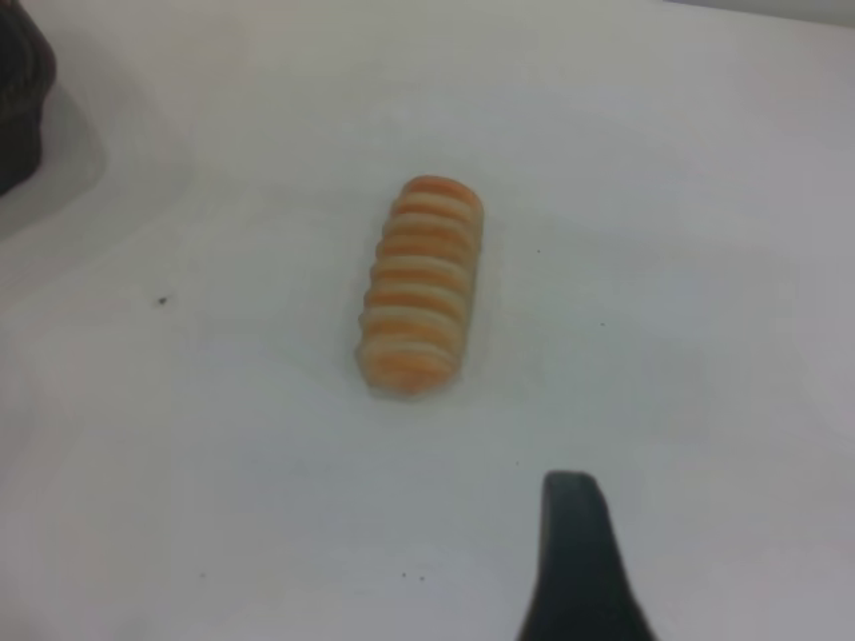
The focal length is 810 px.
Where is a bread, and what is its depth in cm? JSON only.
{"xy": [414, 321], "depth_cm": 46.6}
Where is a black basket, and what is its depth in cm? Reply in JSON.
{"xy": [28, 63], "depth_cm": 48.5}
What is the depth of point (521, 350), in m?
0.504
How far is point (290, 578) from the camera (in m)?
0.438
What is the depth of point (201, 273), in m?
0.527
